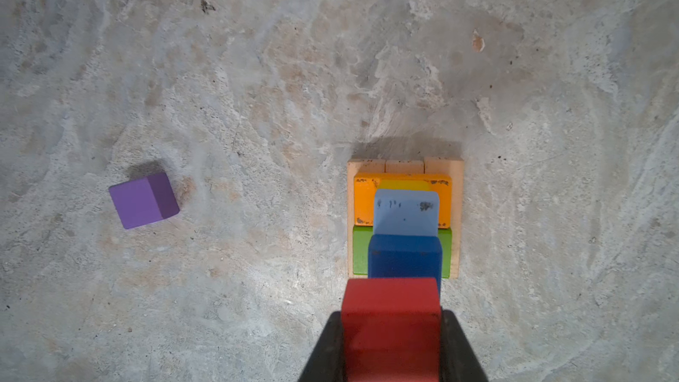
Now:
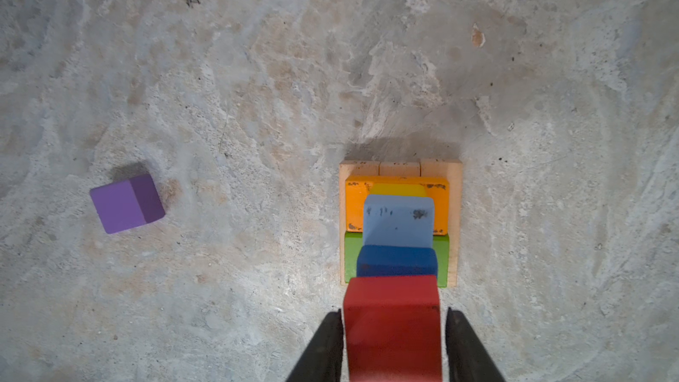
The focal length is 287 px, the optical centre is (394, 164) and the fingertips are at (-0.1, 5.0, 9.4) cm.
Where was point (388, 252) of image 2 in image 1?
[397, 240]
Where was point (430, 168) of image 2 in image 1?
[433, 166]
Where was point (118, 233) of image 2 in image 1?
[134, 229]
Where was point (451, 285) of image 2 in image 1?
[453, 277]
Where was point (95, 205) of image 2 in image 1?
[114, 201]
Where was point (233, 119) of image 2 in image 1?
[246, 119]
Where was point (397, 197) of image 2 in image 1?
[404, 191]
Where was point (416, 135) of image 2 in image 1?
[420, 135]
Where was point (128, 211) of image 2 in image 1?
[145, 207]
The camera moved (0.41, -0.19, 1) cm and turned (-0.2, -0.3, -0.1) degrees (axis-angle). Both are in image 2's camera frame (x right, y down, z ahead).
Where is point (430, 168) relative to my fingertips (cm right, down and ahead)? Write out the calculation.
Same point in image 1: (433, 166)
Lens distortion: small
With the camera's turn undone = (433, 166) rotated by (0.2, 0.3, 0.1) degrees = (435, 165)
Disparity in x = 435 − 430 = 5 px, too small to triangulate
Depth ≈ 17.1 cm
Right of the camera = (x − centre x) × depth ÷ focal length = (430 − 394) × 17.1 ÷ 287 = 2.1 cm
Down from the camera = (y − centre y) × depth ÷ focal length = (168 − 164) × 17.1 ÷ 287 = 0.2 cm
Offset = (right, down, depth) − fingertips = (2.1, 0.2, 17.1) − (-0.1, 5.0, 9.4) = (2.2, -4.8, 7.7) cm
Between the fingers? no
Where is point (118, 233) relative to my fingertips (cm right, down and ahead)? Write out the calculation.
Same point in image 1: (134, 229)
Lens distortion: small
With the camera's turn undone = (134, 229) rotated by (0.2, 0.3, 0.1) degrees = (137, 227)
Disparity in x = 137 − 118 = 19 px
Pixels from centre = 137 − 394 = -257 px
Depth = (focal length × move right − pixels from centre × move ahead) ÷ disparity = (287 × 0.41 − (-257) × 1) ÷ 19 = (117.67 − (-257)) ÷ 19 = 374.67 ÷ 19 = 19.7 cm
Right of the camera ≈ -19.0 cm
Down from the camera ≈ 4.3 cm
Offset = (right, down, depth) − fingertips = (-19.0, 4.3, 19.7) − (-0.1, 5.0, 9.4) = (-18.9, -0.7, 10.3) cm
Between the fingers? no
